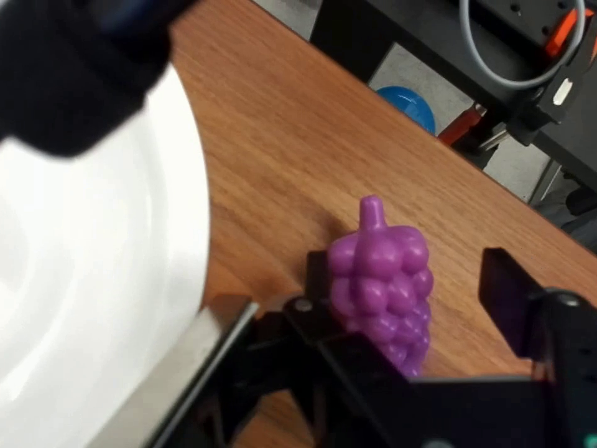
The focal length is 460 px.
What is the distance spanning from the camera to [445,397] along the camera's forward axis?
0.287ft

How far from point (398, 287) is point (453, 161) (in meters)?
0.087

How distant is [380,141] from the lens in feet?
0.700

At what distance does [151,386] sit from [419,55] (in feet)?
0.871

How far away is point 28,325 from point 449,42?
26.9 centimetres

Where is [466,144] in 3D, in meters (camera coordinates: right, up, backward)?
(0.120, 0.057, -0.319)

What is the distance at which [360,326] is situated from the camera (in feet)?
0.543

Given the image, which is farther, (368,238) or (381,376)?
(368,238)

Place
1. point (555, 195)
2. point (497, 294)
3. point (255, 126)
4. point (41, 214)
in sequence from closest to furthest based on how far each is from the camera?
point (497, 294)
point (41, 214)
point (255, 126)
point (555, 195)

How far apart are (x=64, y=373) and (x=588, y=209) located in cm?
94.0

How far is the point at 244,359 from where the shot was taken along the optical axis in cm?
11.1

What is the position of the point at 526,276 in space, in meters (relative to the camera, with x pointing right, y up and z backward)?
(0.071, -0.016, -0.136)

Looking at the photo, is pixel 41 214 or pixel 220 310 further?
pixel 41 214

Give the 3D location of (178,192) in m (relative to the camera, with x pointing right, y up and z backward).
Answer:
(-0.031, 0.008, -0.123)

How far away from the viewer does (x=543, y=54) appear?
27.9 cm

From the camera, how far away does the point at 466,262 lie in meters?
0.208

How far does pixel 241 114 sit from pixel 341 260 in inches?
3.32

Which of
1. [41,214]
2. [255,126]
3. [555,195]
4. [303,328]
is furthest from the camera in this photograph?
[555,195]

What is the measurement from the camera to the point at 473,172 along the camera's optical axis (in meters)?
0.217

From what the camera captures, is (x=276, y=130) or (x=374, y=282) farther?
(x=276, y=130)

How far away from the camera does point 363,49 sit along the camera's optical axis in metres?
0.422

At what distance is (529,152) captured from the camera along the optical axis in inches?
43.73

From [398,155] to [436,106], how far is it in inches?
37.39
